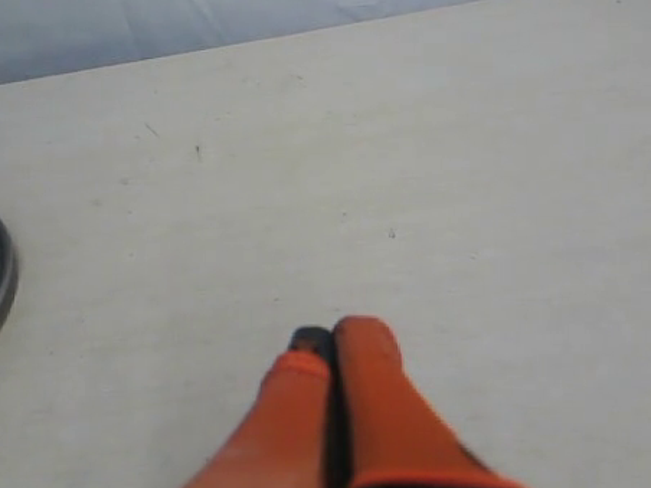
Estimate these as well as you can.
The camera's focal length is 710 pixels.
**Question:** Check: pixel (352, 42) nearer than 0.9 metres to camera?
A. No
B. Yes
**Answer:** B.

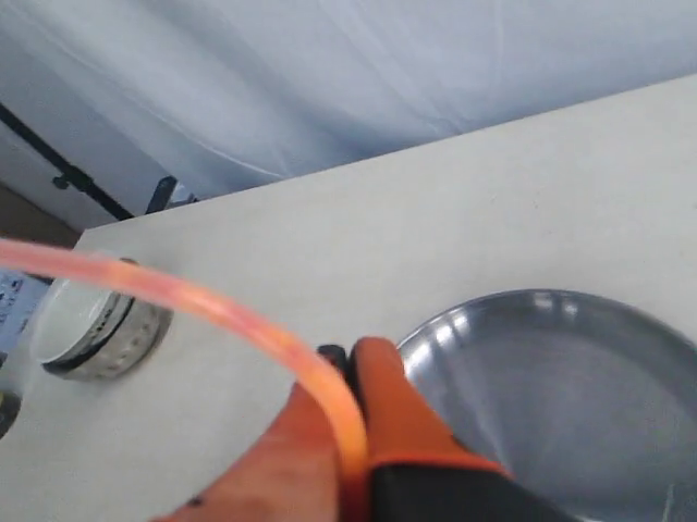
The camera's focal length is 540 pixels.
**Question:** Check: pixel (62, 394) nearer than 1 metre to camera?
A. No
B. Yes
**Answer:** B.

